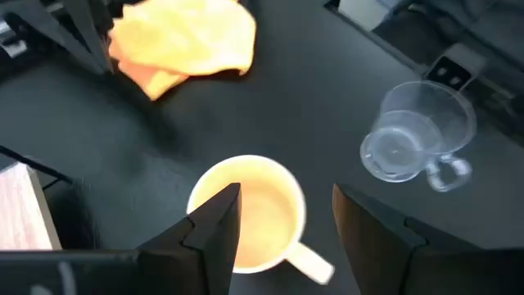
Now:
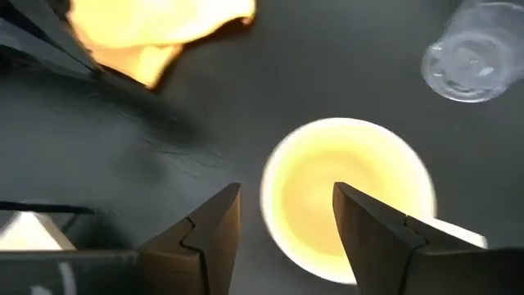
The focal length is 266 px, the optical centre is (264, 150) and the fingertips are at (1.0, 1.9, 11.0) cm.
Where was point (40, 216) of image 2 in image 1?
[30, 169]
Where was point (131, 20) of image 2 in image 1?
[154, 48]
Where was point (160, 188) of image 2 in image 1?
[133, 179]
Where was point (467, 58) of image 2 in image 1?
[390, 148]
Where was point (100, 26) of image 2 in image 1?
[130, 46]
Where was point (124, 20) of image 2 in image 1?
[149, 47]
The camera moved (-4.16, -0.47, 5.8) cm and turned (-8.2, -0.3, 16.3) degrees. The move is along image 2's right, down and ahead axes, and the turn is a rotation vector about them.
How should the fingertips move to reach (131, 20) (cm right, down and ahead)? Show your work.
Same point in image 1: (154, 48)
Lens distortion: small
With the camera's turn undone = (154, 48) rotated by (8.2, 0.3, -16.3) degrees = (118, 40)
Parallax in y = 40 - 20 = 20 px
Pixels from centre = 40 - 150 = -110 px
Depth = (focal length · move down - pixels from centre · move ahead) / parallax = (266 · (-0.47) - (-110) · 5.8) / 20 = (-125.02 - (-638)) / 20 = 512.98 / 20 = 25.6 cm
Right of the camera = (x - centre x) · depth / focal length = (131 - 264) · 25.6 / 266 = -12.8 cm
Down from the camera = (y - centre y) · depth / focal length = (20 - 150) · 25.6 / 266 = -12.5 cm
From the fingertips = (right, down, depth) - fingertips = (-12.8, -12.5, 25.6) - (1.0, 1.9, 11.0) = (-13.8, -14.4, 14.6) cm
Between the fingers? no
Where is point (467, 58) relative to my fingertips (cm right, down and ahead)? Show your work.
Same point in image 1: (390, 148)
Lens distortion: small
With the camera's turn undone = (390, 148) rotated by (8.2, 0.3, -16.3) degrees = (383, 74)
Parallax in x = 383 - 467 = -84 px
Pixels from centre = 383 - 264 = 119 px
Depth = (focal length · move right - pixels from centre · move ahead) / parallax = (266 · (-4.16) - 119 · 5.8) / (-84) = (-1106.56 - 690.2) / (-84) = -1796.76 / (-84) = 21.4 cm
Right of the camera ≈ 16.6 cm
Down from the camera ≈ -7.5 cm
From the fingertips = (right, down, depth) - fingertips = (16.6, -7.5, 21.4) - (1.0, 1.9, 11.0) = (15.6, -9.4, 10.4) cm
Between the fingers? no
